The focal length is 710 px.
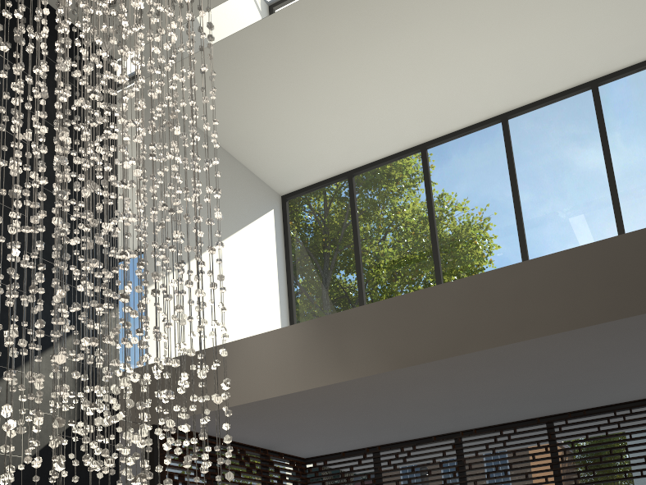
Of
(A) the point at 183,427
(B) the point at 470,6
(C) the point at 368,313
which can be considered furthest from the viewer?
(B) the point at 470,6

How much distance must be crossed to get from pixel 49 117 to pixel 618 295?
4.17 meters

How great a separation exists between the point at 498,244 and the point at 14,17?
14.6 feet

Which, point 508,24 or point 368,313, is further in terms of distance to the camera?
point 508,24

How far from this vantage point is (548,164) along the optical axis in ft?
23.5

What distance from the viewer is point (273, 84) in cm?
701

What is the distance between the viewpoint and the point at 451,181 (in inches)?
301

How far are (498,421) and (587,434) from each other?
0.77 metres

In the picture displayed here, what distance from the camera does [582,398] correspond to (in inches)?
222

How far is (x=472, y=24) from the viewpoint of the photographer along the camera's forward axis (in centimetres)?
654

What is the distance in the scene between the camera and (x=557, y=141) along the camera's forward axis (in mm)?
7218

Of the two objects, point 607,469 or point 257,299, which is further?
point 257,299

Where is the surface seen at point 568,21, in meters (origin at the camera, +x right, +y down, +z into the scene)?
(2.08, -1.80, 6.59)

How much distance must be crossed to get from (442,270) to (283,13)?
2730 millimetres

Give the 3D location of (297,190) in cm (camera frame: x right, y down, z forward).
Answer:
(-30, -56, 858)

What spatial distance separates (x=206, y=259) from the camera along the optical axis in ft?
22.5

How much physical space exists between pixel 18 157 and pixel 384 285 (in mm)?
4343

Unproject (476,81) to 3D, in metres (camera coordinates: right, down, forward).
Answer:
(1.44, -1.45, 7.17)

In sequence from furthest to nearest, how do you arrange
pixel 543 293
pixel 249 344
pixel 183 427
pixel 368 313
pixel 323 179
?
pixel 323 179
pixel 249 344
pixel 368 313
pixel 543 293
pixel 183 427

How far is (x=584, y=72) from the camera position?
716 centimetres

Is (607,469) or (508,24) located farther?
(508,24)

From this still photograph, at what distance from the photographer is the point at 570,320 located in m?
4.13

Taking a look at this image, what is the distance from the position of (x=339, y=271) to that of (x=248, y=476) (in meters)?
2.56
